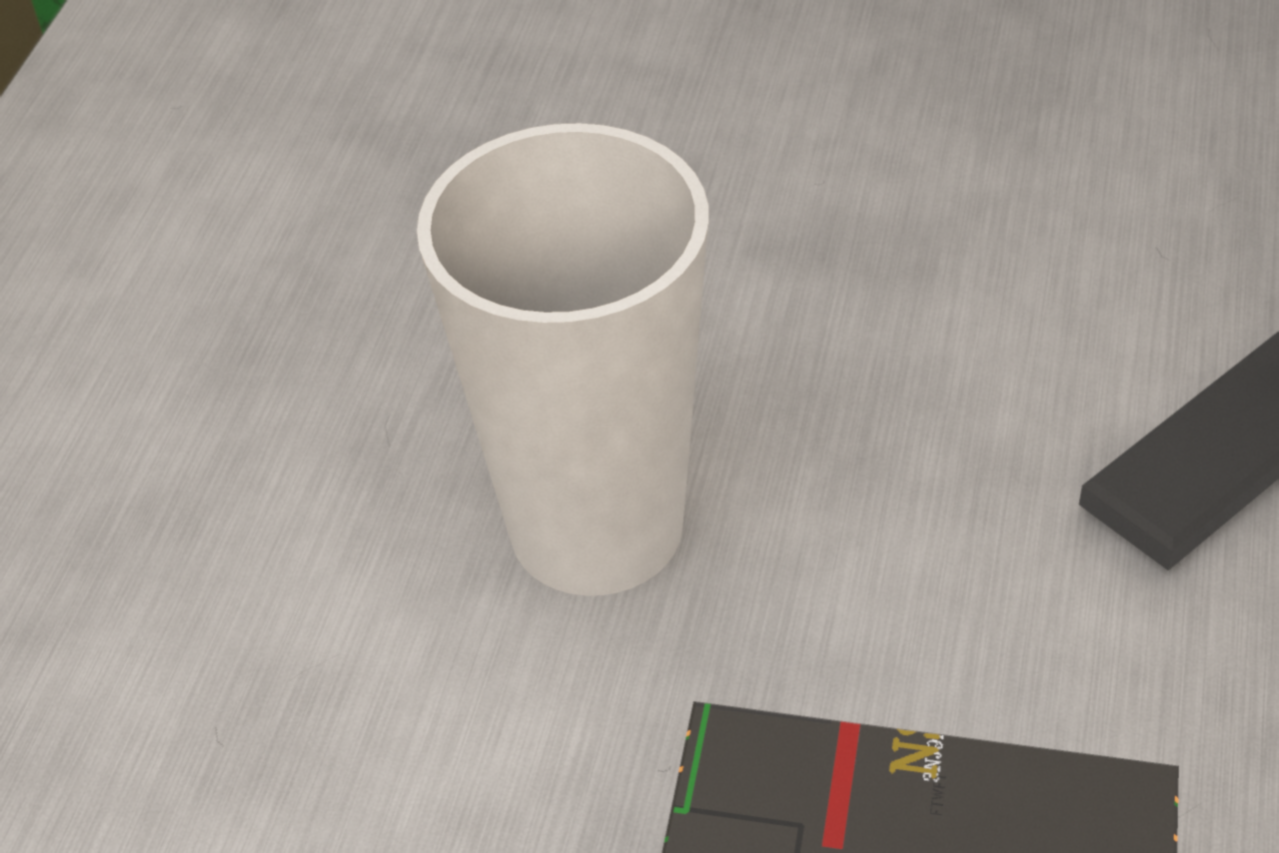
1. In this picture, how far from the camera is point (1167, 516), in meters? Just the number.
0.512
2. Range to the cup located at (582, 376), in meters? Just the number.
0.446
3. Distance from camera: which is greater, point (1267, 74) or point (800, 837)?
point (1267, 74)
4. So how far is point (1167, 516) from the cup located at (582, 376), in meters? Just the number.
0.166
5. How far does the camera sit from point (1124, 820), in meters? Just the number.
0.398
